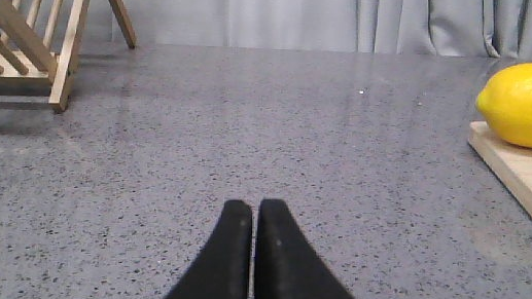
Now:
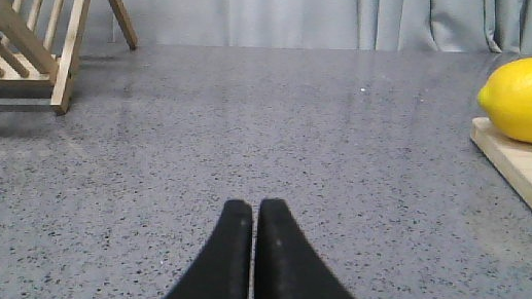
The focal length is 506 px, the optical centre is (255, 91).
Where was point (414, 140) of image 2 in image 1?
[412, 143]
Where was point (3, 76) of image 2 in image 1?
[2, 73]
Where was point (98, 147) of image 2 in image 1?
[96, 146]
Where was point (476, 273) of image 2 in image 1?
[473, 276]
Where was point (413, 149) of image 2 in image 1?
[410, 152]
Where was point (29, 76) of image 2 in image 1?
[28, 73]
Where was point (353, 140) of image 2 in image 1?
[351, 142]
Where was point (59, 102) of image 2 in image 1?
[57, 100]
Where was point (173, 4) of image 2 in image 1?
[173, 4]
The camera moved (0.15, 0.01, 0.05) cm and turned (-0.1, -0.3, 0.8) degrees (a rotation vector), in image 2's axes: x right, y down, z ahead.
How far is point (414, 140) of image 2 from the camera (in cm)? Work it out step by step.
Same point in image 1: (412, 143)
Lens distortion: small
With the camera's turn undone = (412, 143) rotated by (0.1, 0.3, -0.8) degrees = (416, 140)
Disparity in x = 416 - 414 = 2 px, too small to triangulate
Depth by eye: about 44.2 cm
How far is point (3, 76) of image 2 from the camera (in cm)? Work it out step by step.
Same point in image 1: (2, 73)
Lens distortion: small
With the camera's turn undone = (2, 73) rotated by (0.1, 0.3, -0.8) degrees = (5, 76)
Disparity in x = 5 - 3 = 2 px, too small to triangulate
Depth by eye: about 49.5 cm
